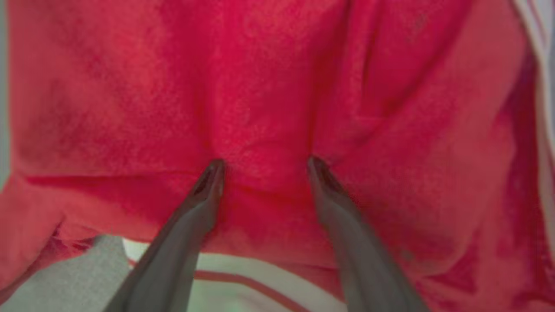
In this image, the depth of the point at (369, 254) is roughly 6.0 centimeters.
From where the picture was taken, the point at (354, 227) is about 6.7 centimeters away.
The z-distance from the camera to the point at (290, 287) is 10.1 centimeters.
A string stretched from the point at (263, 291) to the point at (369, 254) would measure 6.8 centimeters.
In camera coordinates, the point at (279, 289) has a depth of 10.2 centimeters.
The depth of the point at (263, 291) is 10.3 centimeters.
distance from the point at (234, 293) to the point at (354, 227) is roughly 7.6 centimeters
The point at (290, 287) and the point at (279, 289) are 0.6 centimeters apart.
